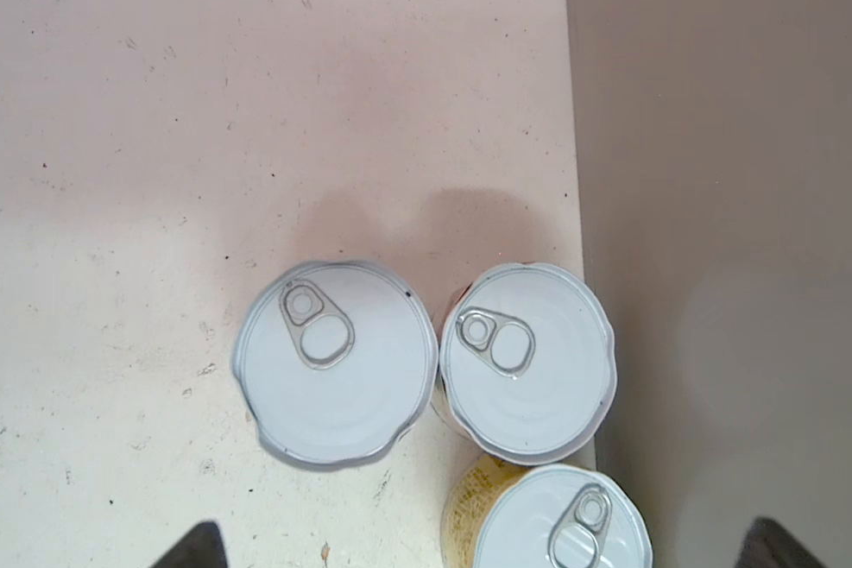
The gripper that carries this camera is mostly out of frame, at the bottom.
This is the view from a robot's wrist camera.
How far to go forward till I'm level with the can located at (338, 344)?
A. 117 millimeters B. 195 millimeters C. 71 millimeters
A
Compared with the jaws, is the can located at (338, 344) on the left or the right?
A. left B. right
A
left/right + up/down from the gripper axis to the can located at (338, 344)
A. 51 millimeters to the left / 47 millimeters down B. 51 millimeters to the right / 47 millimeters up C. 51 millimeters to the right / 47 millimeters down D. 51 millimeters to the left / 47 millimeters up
A
